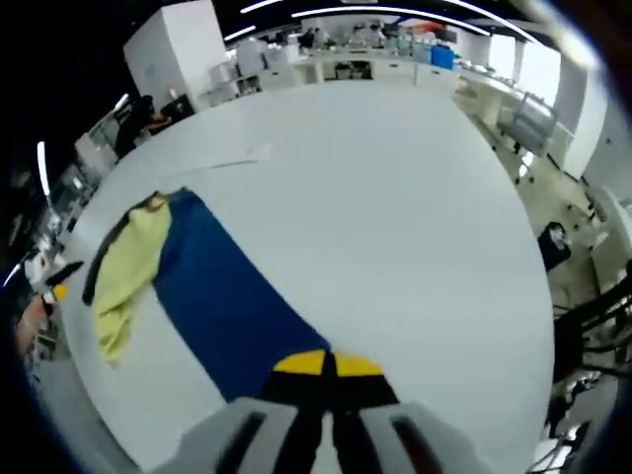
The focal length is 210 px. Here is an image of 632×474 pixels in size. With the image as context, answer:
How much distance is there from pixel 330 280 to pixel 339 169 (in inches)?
6.84

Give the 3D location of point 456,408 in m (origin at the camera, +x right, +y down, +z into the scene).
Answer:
(0.105, 0.123, 0.107)

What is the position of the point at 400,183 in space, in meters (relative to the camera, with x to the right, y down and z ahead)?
(0.099, -0.095, 0.250)

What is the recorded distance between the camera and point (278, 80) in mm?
1547

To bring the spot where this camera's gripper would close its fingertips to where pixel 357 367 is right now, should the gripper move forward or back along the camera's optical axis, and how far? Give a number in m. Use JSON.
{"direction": "back", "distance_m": 0.038}

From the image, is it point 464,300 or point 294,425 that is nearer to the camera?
point 294,425

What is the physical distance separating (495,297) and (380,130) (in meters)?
0.340

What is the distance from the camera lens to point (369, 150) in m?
0.300

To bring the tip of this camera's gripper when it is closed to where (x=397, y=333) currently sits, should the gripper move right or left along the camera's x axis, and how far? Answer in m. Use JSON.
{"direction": "right", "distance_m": 0.047}

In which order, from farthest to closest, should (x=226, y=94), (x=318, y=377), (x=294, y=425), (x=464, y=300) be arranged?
1. (x=226, y=94)
2. (x=464, y=300)
3. (x=318, y=377)
4. (x=294, y=425)

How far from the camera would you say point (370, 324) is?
163mm

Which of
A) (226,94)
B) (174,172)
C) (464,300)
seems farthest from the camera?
(226,94)

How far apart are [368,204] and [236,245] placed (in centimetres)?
16.5

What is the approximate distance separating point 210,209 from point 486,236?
1.247ft

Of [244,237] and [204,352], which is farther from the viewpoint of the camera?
[244,237]

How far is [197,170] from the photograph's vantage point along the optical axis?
36.2 cm

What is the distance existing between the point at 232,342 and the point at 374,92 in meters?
0.709

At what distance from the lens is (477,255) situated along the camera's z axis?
0.180 metres

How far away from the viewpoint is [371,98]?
45.1cm

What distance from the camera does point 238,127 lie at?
1.473ft

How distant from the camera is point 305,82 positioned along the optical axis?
1.784 meters

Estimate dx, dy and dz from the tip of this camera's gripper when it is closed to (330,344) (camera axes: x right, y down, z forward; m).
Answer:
(-0.008, 0.018, 0.033)

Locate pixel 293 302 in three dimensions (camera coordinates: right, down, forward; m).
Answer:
(-0.029, 0.044, 0.186)

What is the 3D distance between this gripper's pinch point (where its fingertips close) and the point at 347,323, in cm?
4.0

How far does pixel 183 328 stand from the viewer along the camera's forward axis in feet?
0.595

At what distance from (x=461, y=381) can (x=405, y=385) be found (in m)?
0.050

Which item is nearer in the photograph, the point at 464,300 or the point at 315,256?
the point at 464,300
